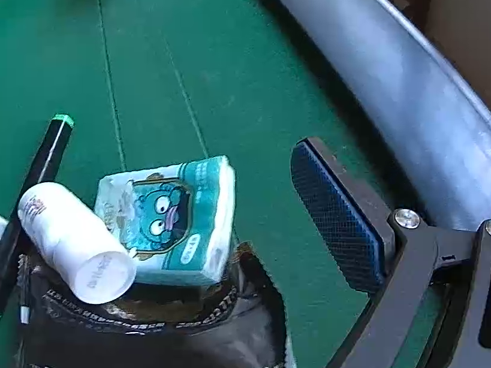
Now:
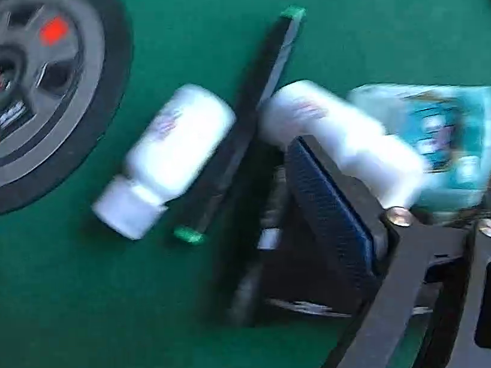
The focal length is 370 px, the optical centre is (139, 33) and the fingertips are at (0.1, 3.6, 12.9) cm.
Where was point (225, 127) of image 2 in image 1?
[1, 227]
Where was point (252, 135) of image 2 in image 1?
[20, 230]
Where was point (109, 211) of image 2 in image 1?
out of view
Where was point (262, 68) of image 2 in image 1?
[33, 173]
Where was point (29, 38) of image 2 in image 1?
out of view
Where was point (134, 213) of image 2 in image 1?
out of view
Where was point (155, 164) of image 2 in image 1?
out of view
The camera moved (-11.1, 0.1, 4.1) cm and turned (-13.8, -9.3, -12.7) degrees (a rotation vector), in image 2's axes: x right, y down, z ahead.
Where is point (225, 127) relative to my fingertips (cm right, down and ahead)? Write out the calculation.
In image 1: (1, 227)
Lens distortion: too large to triangulate
Depth by eye ~ 17.9 cm
Right of the camera ~ 4.4 cm
Down from the camera ~ 4.8 cm
Offset = (right, down, depth) - fingertips = (4.4, 4.8, 17.9) - (0.1, 3.6, 12.9) = (4.3, 1.2, 5.0) cm
Between the fingers? no
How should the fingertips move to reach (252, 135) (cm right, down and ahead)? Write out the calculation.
In image 1: (20, 230)
Lens distortion: too large to triangulate
Depth by eye ~ 17.8 cm
Right of the camera ~ 5.8 cm
Down from the camera ~ 5.2 cm
Offset = (right, down, depth) - fingertips = (5.8, 5.2, 17.8) - (0.1, 3.6, 12.9) = (5.7, 1.6, 4.9) cm
Between the fingers? no
